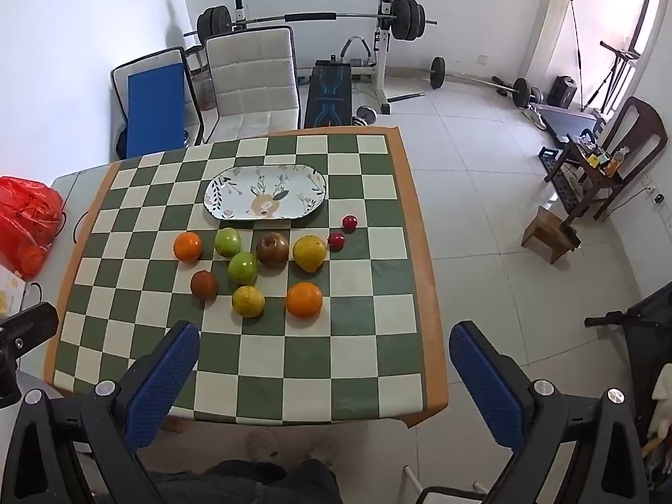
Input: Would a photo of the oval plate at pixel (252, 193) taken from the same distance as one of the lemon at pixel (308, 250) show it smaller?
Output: no
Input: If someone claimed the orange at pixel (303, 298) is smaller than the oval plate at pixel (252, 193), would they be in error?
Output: no
